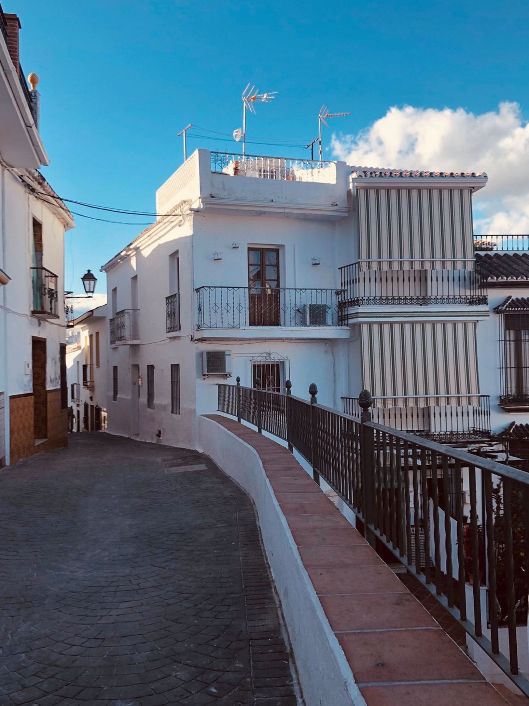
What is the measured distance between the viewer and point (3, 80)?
27.2 feet

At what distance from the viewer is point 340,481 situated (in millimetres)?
4855

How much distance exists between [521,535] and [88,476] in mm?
7088

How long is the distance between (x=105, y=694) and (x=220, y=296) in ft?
39.3

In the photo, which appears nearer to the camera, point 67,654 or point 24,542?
point 67,654

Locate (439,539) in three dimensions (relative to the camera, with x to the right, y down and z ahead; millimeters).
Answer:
(844, 900, 2741)

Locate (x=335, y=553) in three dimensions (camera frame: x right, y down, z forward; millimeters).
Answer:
(473, 1332, 3763)

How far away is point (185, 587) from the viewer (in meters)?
4.72

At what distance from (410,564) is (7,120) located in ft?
31.2

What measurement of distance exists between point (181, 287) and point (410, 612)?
13.1m

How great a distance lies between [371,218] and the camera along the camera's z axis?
50.1 feet

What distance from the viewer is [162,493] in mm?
8510

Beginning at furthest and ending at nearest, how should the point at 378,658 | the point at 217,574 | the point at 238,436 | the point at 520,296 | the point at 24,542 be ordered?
the point at 520,296 → the point at 238,436 → the point at 24,542 → the point at 217,574 → the point at 378,658

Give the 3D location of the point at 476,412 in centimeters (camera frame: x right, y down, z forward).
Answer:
(568, 160, 1531)

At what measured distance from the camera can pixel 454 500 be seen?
115 inches

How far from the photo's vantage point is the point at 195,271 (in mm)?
14654

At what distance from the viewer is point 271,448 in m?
7.93

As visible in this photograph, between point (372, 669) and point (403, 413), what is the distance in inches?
527

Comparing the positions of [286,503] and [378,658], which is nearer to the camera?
[378,658]

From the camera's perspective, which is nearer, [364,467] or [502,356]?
[364,467]

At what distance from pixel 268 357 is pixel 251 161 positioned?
17.6 feet

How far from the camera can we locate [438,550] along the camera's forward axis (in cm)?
272

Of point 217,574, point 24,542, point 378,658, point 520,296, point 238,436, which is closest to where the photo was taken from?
point 378,658
